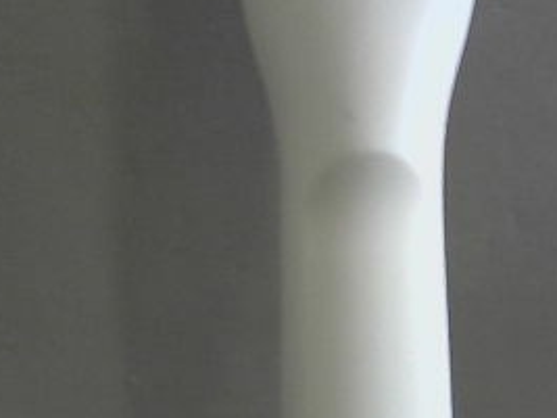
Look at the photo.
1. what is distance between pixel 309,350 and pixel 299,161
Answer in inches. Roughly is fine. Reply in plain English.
Going straight from pixel 309,350 to pixel 299,161 covers 1 inch.
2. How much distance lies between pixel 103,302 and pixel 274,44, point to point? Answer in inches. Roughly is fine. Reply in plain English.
The actual distance between pixel 103,302 and pixel 274,44 is close to 8 inches.
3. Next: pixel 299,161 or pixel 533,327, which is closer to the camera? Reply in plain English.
The nearer to the camera, of pixel 299,161 and pixel 533,327, is pixel 299,161.
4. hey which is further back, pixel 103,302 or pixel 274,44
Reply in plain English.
Of the two, pixel 103,302 and pixel 274,44, the farther is pixel 103,302.
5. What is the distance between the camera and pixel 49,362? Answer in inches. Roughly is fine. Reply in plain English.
Pixel 49,362 appears at a camera distance of 13 inches.
